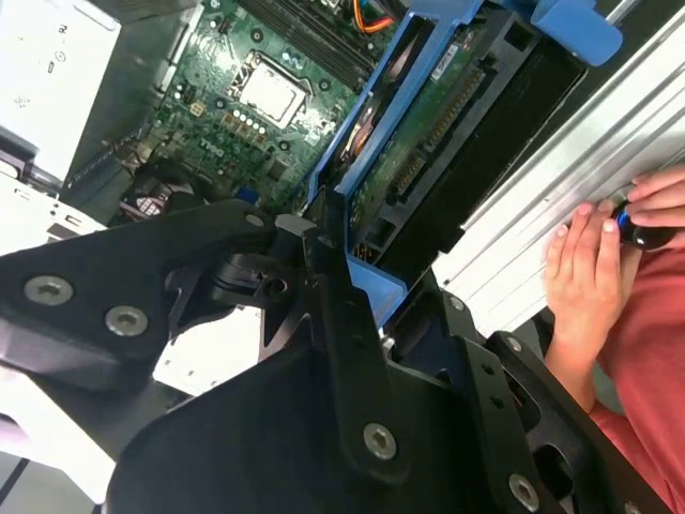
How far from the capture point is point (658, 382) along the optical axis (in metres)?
0.601

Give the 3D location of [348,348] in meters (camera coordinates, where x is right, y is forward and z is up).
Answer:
(0.001, 0.081, -0.018)

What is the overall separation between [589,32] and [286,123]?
359 millimetres

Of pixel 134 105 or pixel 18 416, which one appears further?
pixel 134 105

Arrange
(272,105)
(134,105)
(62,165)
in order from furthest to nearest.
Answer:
1. (272,105)
2. (134,105)
3. (62,165)

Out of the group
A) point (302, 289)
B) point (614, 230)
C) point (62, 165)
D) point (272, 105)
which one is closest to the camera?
point (302, 289)

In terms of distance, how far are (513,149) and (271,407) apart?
0.091m

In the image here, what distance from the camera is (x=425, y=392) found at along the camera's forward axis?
9.1 centimetres

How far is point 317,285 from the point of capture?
9.5 centimetres

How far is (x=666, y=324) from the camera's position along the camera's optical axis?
0.645m

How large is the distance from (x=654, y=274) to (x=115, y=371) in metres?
0.828

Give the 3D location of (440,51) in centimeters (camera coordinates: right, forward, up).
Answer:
(3.1, 13.0, 6.2)

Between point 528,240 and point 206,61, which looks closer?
point 206,61

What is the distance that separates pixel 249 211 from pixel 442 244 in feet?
0.194

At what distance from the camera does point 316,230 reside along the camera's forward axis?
12.0 cm

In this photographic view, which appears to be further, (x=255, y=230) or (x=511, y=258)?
(x=511, y=258)

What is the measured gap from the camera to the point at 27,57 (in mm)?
268

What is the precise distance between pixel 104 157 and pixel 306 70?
0.202m

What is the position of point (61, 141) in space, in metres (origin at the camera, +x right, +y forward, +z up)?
(-0.200, 0.300, 0.080)

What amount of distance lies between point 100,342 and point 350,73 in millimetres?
383

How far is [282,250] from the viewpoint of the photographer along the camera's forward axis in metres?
0.118

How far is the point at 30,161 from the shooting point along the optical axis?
30.5 cm

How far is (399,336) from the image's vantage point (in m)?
0.134
